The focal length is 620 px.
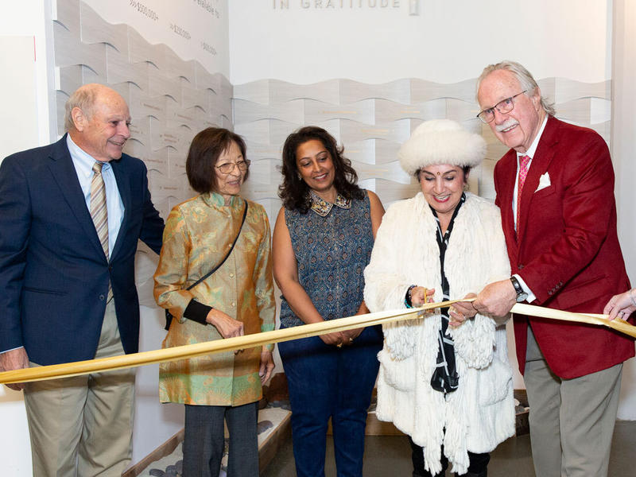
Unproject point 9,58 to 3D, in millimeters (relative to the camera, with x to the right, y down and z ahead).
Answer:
(-1250, -731, 2533)

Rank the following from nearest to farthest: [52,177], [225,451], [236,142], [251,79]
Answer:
[52,177] < [236,142] < [225,451] < [251,79]

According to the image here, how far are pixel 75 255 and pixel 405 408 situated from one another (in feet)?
4.65

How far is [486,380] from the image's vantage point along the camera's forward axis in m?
2.42

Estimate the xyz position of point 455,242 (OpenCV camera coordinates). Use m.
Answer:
(0.53, 0.02, 2.42)

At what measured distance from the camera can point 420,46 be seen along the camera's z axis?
4.92 metres

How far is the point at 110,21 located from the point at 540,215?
7.55 ft

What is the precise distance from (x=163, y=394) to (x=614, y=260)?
1894mm

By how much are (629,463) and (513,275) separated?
7.86ft

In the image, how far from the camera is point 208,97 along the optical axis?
4.56m

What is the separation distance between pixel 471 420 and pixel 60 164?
183cm

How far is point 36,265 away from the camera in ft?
7.59

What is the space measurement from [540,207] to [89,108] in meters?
1.76

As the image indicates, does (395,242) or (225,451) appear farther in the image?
(225,451)

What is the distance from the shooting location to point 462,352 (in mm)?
2371

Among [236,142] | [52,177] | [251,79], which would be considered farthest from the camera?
[251,79]

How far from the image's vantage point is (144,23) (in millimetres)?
3557

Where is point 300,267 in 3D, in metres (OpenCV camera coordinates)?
(-0.08, 0.13, 2.86)

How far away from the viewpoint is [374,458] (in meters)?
4.06

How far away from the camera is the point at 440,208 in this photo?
2504 mm

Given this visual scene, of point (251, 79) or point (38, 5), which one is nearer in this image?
point (38, 5)

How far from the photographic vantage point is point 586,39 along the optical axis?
4816mm
